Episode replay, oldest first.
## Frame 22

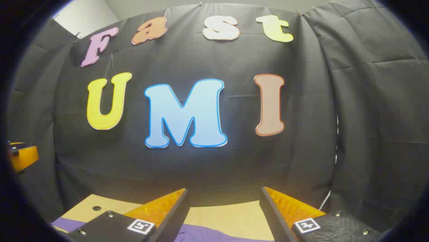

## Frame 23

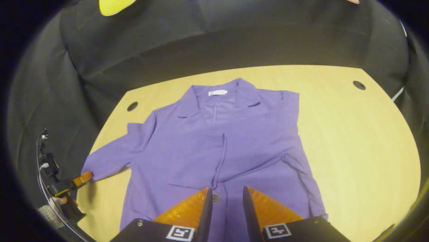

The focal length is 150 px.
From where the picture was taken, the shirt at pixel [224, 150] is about twenty-eight centimetres away.
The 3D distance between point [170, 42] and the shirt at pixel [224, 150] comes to forty-eight centimetres.
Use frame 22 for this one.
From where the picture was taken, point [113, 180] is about fifty-nine centimetres away.
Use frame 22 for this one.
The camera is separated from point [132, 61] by sixty-seven centimetres.
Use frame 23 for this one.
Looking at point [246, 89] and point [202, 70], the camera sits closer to point [246, 89].
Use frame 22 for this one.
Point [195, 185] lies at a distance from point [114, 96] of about sixty-four centimetres.
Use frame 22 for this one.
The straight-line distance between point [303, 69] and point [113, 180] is one hundred thirty centimetres.
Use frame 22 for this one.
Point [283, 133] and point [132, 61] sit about ninety-four centimetres from each other.
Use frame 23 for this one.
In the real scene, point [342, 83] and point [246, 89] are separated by thirty-six centimetres, point to point.
